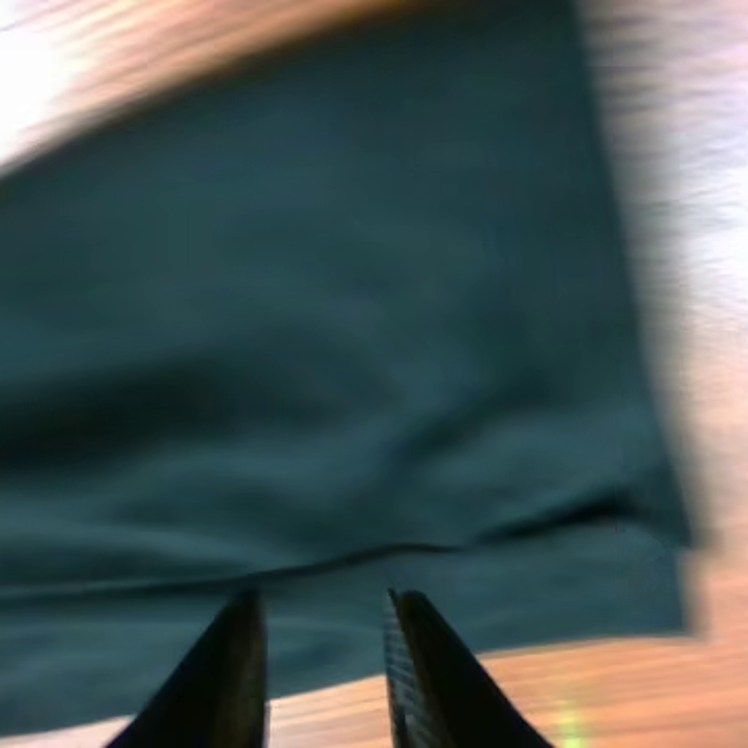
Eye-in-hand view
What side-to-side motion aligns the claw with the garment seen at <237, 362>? left: 2.2 cm
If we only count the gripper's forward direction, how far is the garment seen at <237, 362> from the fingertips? 6.1 cm
